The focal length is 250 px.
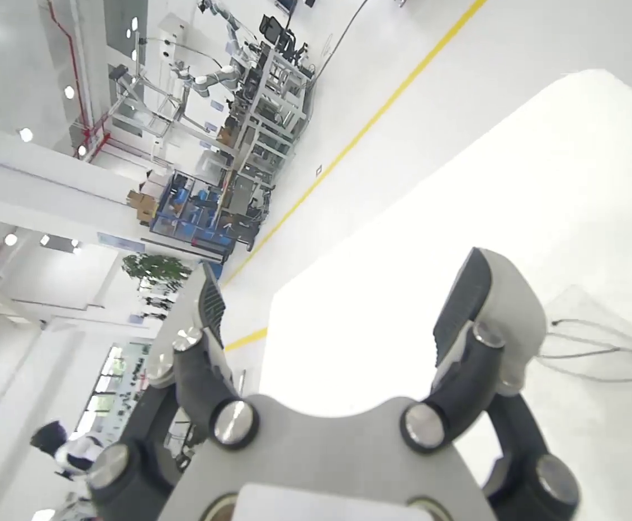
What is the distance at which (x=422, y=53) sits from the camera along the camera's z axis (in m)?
1.719

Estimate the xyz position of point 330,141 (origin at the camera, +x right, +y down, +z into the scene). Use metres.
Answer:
(0.177, -1.391, 2.809)

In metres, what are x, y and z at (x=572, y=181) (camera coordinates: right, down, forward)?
(0.303, -0.093, 0.270)

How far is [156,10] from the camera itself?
4443 millimetres

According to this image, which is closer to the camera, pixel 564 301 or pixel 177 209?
pixel 564 301

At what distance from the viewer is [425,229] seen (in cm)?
44.1

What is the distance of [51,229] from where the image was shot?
183.11 inches

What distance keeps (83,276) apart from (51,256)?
0.683 meters

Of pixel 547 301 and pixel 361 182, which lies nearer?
pixel 547 301

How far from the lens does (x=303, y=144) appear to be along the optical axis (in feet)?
11.908

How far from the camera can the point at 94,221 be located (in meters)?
4.663

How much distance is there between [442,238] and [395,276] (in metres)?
0.115

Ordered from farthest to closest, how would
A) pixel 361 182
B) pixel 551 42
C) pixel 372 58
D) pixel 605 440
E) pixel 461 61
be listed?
pixel 372 58
pixel 361 182
pixel 461 61
pixel 551 42
pixel 605 440

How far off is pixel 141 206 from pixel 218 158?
5.791ft

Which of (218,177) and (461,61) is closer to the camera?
(461,61)

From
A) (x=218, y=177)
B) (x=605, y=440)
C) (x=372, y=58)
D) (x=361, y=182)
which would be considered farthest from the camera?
(x=218, y=177)

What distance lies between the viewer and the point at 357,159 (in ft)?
7.020

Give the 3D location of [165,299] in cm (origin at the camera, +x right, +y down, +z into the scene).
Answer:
(-352.6, 88.4, 618.8)

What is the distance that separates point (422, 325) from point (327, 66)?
14.904ft

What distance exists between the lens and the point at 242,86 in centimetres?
368.6

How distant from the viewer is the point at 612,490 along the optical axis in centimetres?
19.7

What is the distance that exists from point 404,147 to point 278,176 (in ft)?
10.190

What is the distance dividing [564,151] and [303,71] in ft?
16.674
